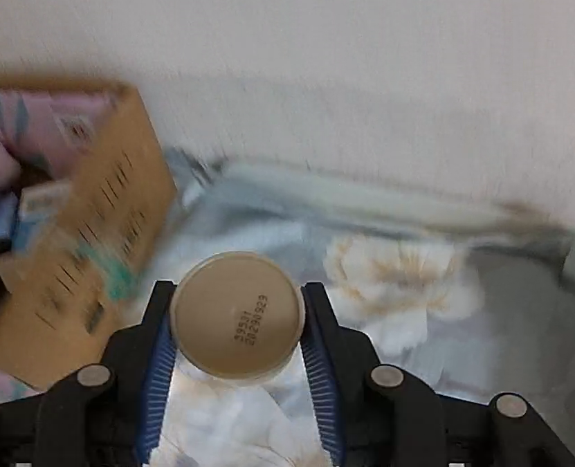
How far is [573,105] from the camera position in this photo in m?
0.205

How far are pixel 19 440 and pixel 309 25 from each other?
213 mm

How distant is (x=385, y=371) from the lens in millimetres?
82

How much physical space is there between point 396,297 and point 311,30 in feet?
0.531

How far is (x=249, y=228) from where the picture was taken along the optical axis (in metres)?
0.275

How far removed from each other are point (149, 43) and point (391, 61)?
0.461 ft

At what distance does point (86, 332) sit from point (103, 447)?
15.5 cm

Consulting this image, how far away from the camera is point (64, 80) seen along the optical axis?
252 mm

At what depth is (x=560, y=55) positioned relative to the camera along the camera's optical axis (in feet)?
0.599

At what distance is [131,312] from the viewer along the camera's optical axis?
23.8 cm

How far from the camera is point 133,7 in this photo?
20.5 cm

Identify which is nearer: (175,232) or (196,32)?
(196,32)

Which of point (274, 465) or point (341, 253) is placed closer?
point (274, 465)

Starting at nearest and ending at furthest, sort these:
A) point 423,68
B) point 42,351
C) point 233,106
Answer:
1. point 42,351
2. point 423,68
3. point 233,106

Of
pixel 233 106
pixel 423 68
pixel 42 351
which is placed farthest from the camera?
pixel 233 106

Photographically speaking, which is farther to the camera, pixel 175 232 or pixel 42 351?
pixel 175 232

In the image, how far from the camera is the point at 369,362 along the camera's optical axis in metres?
0.089

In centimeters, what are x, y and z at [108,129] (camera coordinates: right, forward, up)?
(-9.6, 21.0, 5.5)

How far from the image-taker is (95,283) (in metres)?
0.209

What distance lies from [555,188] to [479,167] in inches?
2.54

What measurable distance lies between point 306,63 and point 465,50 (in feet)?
0.291

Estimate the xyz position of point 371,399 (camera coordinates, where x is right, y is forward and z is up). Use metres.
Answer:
(0.017, 0.078, -0.033)

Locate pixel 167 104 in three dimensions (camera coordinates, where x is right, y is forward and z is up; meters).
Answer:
(-0.077, 0.261, 0.083)
